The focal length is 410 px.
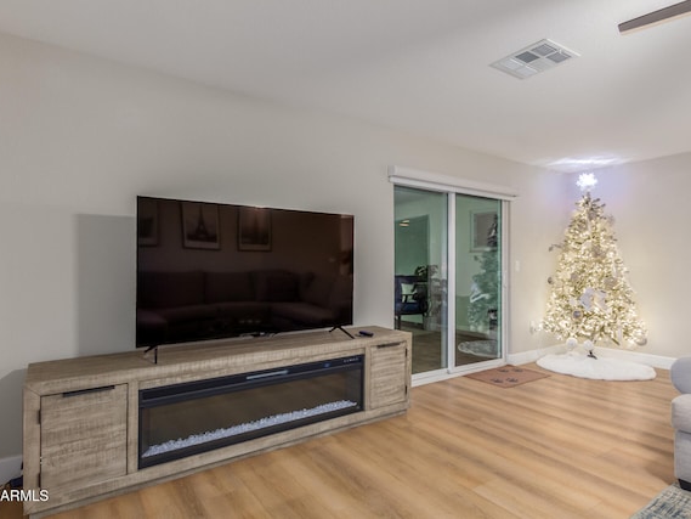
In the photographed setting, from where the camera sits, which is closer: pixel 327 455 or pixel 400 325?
pixel 327 455

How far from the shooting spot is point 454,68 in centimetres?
262

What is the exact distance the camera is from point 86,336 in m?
2.50

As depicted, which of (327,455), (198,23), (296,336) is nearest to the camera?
(198,23)

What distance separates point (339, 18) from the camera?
2102 millimetres

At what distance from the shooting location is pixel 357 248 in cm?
365

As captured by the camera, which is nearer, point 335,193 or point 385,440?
point 385,440

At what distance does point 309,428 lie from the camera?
2742 millimetres

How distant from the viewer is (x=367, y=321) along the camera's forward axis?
3693mm

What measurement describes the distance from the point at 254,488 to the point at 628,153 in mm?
5040

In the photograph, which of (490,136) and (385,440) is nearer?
(385,440)

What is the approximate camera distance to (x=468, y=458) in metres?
2.52

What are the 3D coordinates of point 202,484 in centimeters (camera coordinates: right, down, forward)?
(-78, 123, 223)

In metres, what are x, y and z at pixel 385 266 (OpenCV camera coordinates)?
(0.38, 0.07, 3.84)

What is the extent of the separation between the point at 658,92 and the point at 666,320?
3.02 m

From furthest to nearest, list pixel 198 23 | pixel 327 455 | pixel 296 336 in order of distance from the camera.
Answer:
pixel 296 336 > pixel 327 455 > pixel 198 23

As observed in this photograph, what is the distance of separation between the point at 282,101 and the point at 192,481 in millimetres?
2664

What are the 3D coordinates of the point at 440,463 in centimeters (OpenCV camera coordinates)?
(57, 124, 246)

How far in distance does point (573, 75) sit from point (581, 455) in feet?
8.09

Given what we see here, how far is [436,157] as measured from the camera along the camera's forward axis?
13.8 feet

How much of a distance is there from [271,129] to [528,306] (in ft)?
12.6

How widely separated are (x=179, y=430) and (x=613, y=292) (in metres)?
4.78

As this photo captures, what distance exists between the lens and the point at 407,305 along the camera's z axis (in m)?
4.12
